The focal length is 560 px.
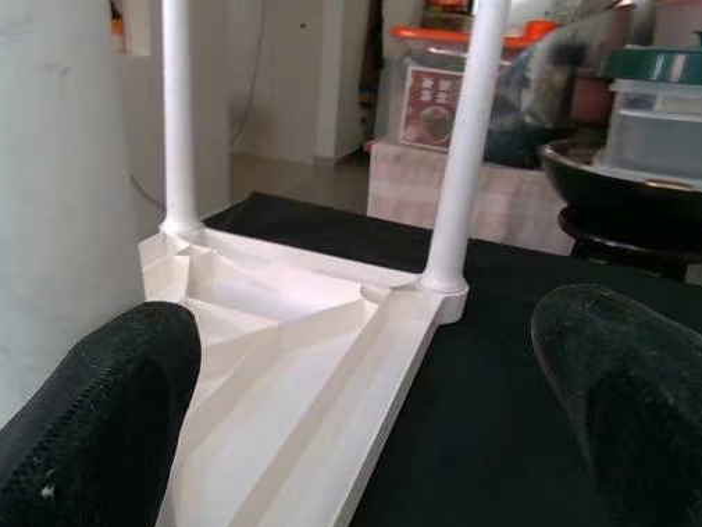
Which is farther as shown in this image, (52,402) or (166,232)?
(166,232)

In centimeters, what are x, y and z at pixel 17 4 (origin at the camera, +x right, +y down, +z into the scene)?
(-4.3, -3.4, 7.0)

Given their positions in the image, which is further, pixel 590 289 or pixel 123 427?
pixel 590 289

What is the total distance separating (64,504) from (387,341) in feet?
1.445

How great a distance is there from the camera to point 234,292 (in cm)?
56.8

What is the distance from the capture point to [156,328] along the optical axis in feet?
0.267

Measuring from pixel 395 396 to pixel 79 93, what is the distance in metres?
0.354

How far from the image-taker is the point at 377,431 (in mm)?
366

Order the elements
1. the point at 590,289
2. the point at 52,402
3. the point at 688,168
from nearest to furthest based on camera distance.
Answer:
1. the point at 52,402
2. the point at 590,289
3. the point at 688,168

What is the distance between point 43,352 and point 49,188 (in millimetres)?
24

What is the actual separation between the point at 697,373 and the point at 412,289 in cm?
50.1

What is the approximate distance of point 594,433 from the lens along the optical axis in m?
0.085

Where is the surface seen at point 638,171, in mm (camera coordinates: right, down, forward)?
(472, -152, 950)

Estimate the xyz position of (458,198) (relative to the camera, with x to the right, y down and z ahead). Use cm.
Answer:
(10.1, -6.3, 54.3)

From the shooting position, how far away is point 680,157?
3.065 feet

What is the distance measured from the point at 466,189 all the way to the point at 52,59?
0.490 m

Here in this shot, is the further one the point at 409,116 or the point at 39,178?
the point at 409,116

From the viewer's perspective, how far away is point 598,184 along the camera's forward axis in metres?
0.980

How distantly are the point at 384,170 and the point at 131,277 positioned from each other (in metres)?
1.334

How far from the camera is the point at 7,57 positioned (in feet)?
0.234

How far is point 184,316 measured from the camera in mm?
88

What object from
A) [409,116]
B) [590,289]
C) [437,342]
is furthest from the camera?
[409,116]

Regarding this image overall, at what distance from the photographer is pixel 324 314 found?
19.88 inches
